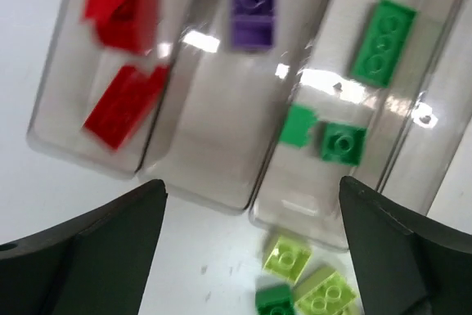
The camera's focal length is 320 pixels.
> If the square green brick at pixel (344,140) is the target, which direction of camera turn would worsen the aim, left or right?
Left.
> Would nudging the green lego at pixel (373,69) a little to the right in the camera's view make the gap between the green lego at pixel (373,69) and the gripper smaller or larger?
Larger.
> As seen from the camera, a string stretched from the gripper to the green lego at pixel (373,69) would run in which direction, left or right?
Right.
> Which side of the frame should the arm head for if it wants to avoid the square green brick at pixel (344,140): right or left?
Left.
